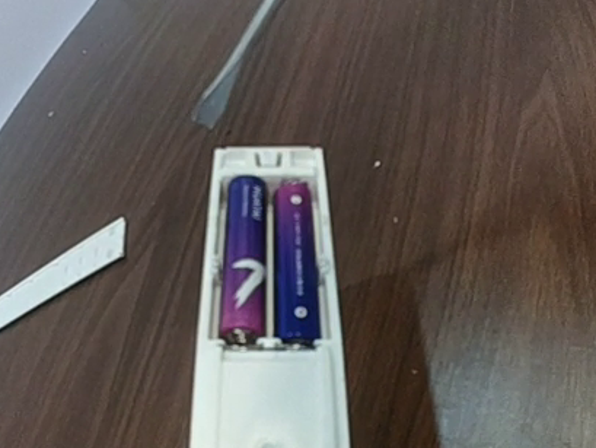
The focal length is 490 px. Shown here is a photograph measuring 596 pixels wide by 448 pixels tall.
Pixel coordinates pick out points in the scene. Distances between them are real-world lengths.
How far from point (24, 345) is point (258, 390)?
0.771ft

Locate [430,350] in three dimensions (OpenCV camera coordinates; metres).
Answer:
(0.042, 0.040, 0.147)

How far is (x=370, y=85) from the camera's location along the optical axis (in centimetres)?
23.0

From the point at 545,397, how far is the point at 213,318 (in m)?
0.095

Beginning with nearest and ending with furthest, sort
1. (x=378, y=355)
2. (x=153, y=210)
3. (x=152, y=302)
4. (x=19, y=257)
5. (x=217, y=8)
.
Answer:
1. (x=378, y=355)
2. (x=152, y=302)
3. (x=153, y=210)
4. (x=19, y=257)
5. (x=217, y=8)

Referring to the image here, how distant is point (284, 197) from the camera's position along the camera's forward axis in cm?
12.0

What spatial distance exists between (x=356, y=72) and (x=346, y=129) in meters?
0.040

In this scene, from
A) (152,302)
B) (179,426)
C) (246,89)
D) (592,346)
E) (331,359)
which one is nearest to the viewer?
(331,359)

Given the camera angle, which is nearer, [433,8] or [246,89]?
[433,8]

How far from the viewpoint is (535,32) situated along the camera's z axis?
0.196 metres

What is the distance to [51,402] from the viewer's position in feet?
0.714

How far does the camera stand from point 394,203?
186 millimetres

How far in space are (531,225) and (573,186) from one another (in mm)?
22

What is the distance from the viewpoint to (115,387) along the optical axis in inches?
7.97

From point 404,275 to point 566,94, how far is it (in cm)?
9.8

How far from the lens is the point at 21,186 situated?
397 mm

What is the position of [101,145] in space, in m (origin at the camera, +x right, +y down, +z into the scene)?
(-0.148, -0.059, 0.345)

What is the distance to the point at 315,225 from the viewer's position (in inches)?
4.59

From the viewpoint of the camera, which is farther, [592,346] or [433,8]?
[433,8]

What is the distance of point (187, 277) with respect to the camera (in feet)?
0.718

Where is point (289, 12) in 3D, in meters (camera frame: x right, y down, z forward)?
(-0.005, -0.145, 0.315)

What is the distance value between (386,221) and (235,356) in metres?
0.105

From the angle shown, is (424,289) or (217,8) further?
(217,8)
